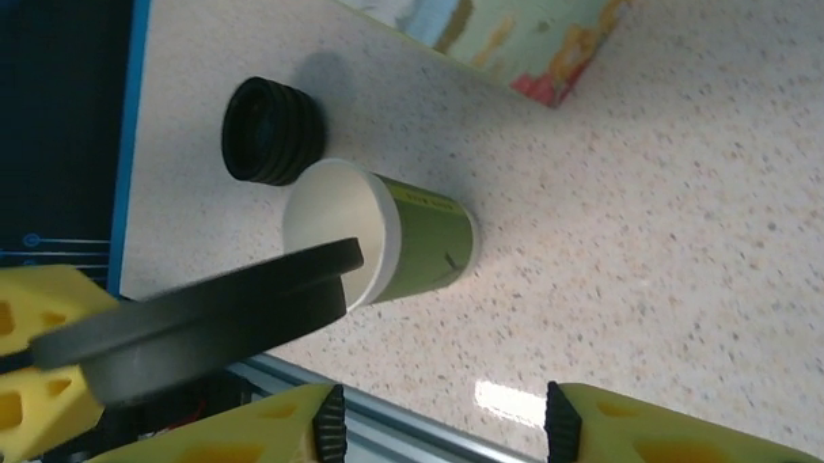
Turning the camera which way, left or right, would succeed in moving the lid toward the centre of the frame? left
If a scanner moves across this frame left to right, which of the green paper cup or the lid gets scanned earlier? the lid
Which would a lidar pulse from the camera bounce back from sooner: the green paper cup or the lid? the lid
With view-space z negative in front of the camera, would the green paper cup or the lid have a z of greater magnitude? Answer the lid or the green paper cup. the green paper cup
